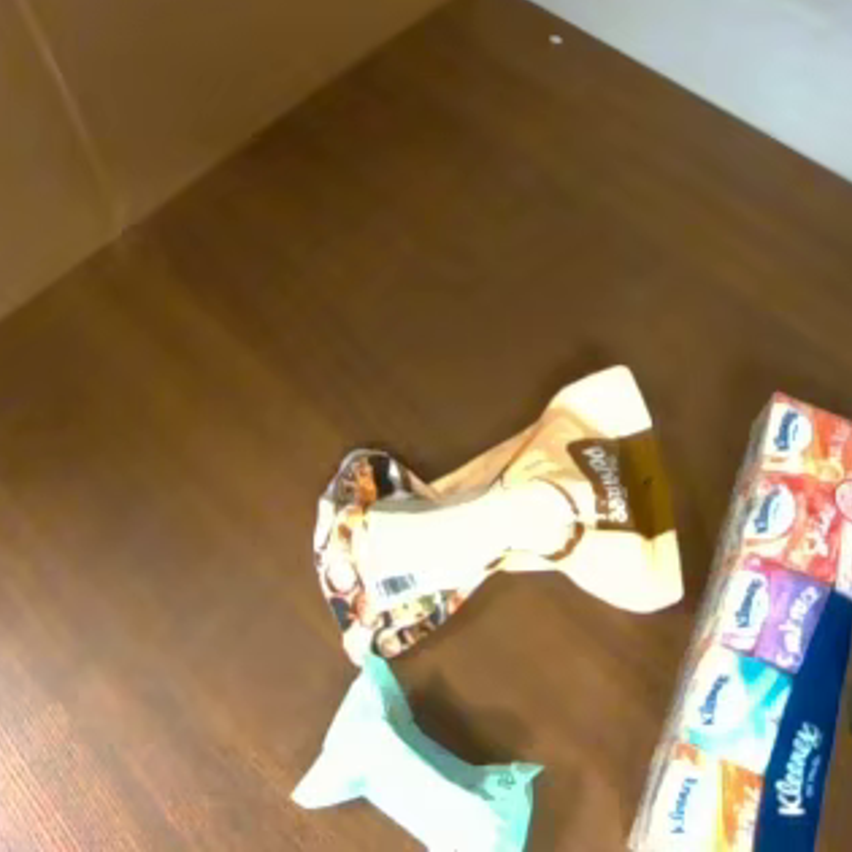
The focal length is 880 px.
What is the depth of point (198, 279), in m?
0.659
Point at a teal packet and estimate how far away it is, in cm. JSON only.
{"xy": [458, 801], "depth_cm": 43.1}
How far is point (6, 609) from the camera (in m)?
0.535
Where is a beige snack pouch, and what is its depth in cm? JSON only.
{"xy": [553, 504], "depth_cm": 51.8}
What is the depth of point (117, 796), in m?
0.481
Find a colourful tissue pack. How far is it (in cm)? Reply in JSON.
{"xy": [745, 745], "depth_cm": 43.2}
